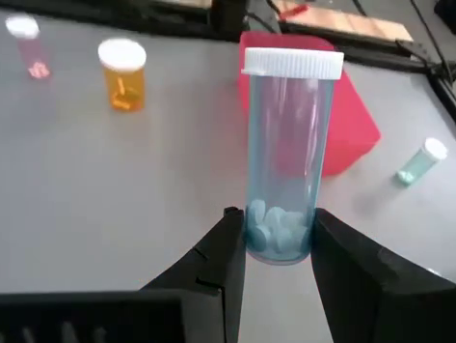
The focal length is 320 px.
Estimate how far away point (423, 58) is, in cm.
55.5
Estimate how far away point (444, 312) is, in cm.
4.2
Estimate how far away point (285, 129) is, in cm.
8.7
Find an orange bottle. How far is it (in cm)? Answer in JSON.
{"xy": [121, 74], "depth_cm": 31.8}
